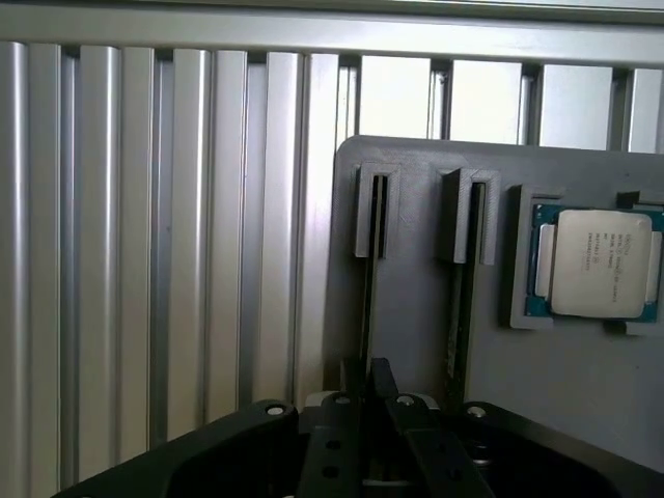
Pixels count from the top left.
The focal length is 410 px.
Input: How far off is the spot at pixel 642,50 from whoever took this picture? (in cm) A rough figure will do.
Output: 18 cm
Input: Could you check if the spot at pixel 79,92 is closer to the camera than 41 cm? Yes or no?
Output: yes
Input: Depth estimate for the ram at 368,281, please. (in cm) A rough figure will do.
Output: 16 cm
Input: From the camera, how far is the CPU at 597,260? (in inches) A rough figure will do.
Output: 6 in
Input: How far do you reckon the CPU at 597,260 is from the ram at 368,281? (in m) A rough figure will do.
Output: 0.09 m
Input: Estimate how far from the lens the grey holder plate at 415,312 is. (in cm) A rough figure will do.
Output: 17 cm
